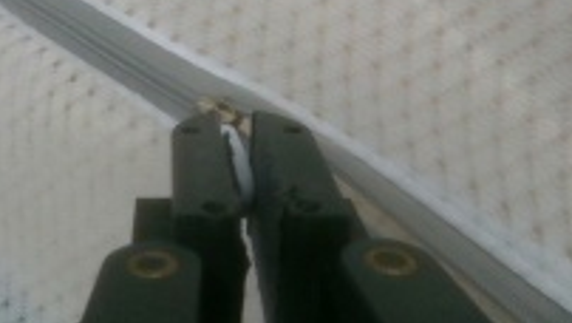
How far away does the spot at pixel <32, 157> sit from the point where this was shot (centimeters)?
17.1 cm
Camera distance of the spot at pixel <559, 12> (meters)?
0.152 m
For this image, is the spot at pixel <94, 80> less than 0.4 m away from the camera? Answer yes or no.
yes
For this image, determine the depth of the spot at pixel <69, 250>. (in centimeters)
16.7 cm
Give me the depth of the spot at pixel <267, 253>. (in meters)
0.086 m
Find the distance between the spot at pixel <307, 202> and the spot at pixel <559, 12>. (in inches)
4.0 in
